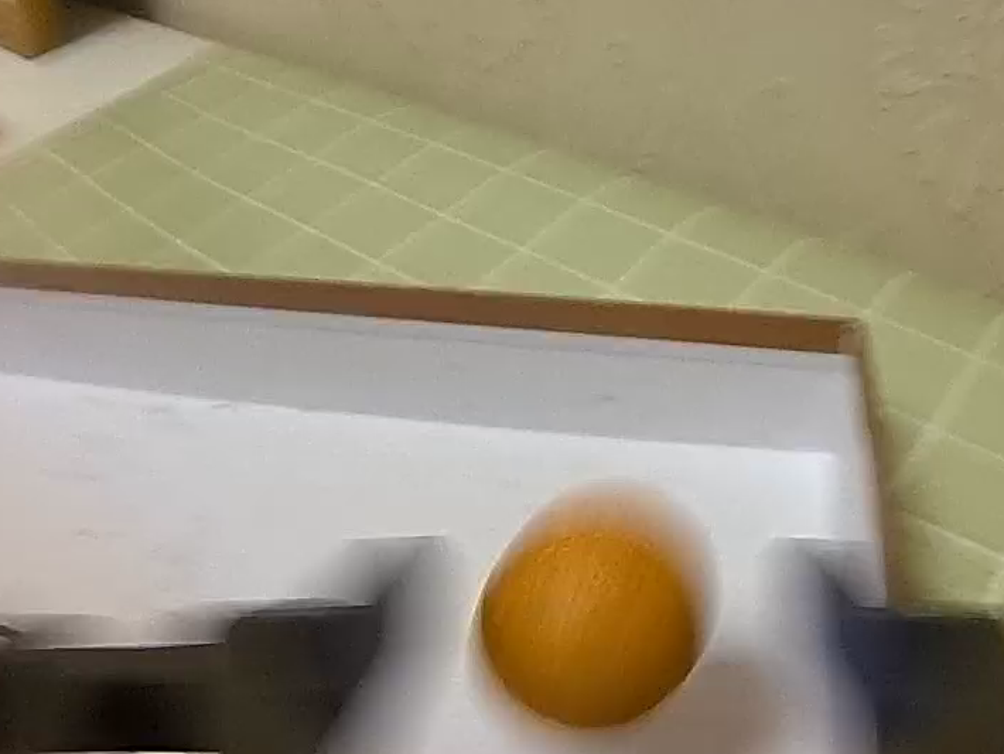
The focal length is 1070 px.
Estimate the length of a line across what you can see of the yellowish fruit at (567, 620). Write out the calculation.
Physical size ≈ 2.8 cm
Edge pixels: (481, 645), (692, 586)
Size in the image = √((692 − 481)² + (645 − 586)²) = 219 px
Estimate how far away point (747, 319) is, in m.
0.261
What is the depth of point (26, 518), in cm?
25.6
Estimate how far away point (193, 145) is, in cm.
42.9
